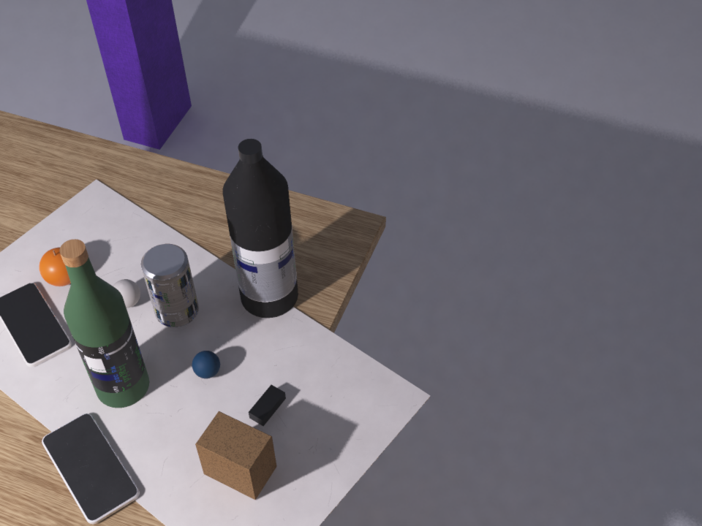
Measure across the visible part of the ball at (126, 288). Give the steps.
Physical span ≈ 4.0 cm
Endpoints: (121, 279), (135, 302)
Span in the image = √((135 - 121)² + (302 - 279)²) = 27 px
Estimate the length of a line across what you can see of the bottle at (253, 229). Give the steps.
Physical span ≈ 8.5 cm
Endpoints: (230, 233), (291, 223)
Span in the image = √((291 - 230)² + (233 - 223)²) = 62 px
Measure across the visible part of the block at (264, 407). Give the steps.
Physical span ≈ 5.6 cm
Endpoints: (254, 420), (279, 389)
Span in the image = √((279 - 254)² + (420 - 389)²) = 40 px
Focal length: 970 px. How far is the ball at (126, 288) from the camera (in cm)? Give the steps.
Depth = focal length · physical span / span in the image = 970 · 4.0 / 27 = 143.7 cm
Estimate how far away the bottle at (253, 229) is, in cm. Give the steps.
Depth = focal length · physical span / span in the image = 970 · 8.5 / 62 = 133.0 cm
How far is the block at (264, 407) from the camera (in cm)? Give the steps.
Depth = focal length · physical span / span in the image = 970 · 5.6 / 40 = 135.8 cm
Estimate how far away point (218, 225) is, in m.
1.575
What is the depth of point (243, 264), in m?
1.366
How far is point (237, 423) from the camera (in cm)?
124.5
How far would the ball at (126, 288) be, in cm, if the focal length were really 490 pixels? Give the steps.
Depth = focal length · physical span / span in the image = 490 · 4.0 / 27 = 72.6 cm
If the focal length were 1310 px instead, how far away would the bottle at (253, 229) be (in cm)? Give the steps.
Depth = focal length · physical span / span in the image = 1310 · 8.5 / 62 = 179.6 cm
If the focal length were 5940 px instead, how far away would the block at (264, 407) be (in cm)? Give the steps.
Depth = focal length · physical span / span in the image = 5940 · 5.6 / 40 = 831.6 cm
